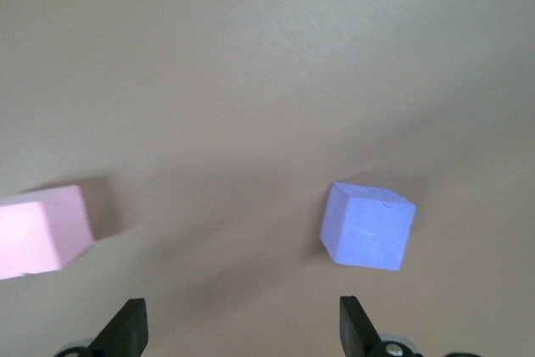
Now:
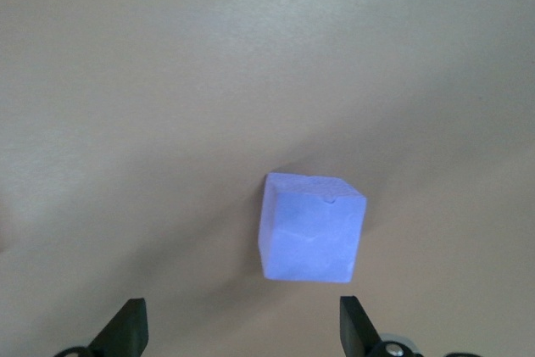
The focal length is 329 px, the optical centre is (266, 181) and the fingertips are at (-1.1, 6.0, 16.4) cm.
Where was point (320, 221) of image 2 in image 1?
[379, 221]
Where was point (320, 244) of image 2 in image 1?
[378, 239]
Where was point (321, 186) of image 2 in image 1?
[378, 194]
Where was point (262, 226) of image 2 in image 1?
[326, 223]
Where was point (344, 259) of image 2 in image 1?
[395, 252]
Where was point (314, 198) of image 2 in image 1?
[375, 202]
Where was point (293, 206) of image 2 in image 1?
[360, 208]
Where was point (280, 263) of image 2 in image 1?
[347, 251]
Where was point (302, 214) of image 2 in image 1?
[366, 215]
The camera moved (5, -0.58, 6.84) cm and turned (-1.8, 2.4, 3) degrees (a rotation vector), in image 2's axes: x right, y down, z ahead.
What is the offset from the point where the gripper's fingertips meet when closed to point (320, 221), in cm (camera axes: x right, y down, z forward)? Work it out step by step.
In image 1: (379, 221)
Lens distortion: small
Corrected for the turn = (379, 221) rotated by (1.8, -2.4, -3) degrees = (365, 205)
Shift in x = 365 − 320 = 45 px
Pixels from centre = 365 − 266 = 99 px
Depth = (focal length × move right − pixels from centre × move ahead) ÷ shift = (329 × 5 − 99 × 6.84) ÷ 45 = (1645 − 677.16) ÷ 45 = 967.84 ÷ 45 = 21.5 cm
Right of the camera = (x − centre x) × depth ÷ focal length = (320 − 266) × 21.5 ÷ 329 = 3.5 cm
Down from the camera = (y − centre y) × depth ÷ focal length = (221 − 181) × 21.5 ÷ 329 = 2.6 cm
From the fingertips = (right, down, depth) − fingertips = (3.5, 2.6, 21.5) − (-1.1, 6.0, 16.4) = (4.6, -3.4, 5.1) cm
Between the fingers? no
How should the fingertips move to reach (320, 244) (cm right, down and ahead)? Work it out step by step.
In image 1: (378, 239)
Lens distortion: small
Corrected for the turn = (378, 239) rotated by (1.8, -2.4, -3) degrees = (365, 222)
Shift in x = 365 − 320 = 45 px
Pixels from centre = 365 − 266 = 99 px
Depth = (focal length × move right − pixels from centre × move ahead) ÷ shift = (329 × 5 − 99 × 6.84) ÷ 45 = (1645 − 677.16) ÷ 45 = 967.84 ÷ 45 = 21.5 cm
Right of the camera = (x − centre x) × depth ÷ focal length = (320 − 266) × 21.5 ÷ 329 = 3.5 cm
Down from the camera = (y − centre y) × depth ÷ focal length = (244 − 181) × 21.5 ÷ 329 = 4.1 cm
From the fingertips = (right, down, depth) − fingertips = (3.5, 4.1, 21.5) − (-1.1, 6.0, 16.4) = (4.6, -1.9, 5.1) cm
Between the fingers? no
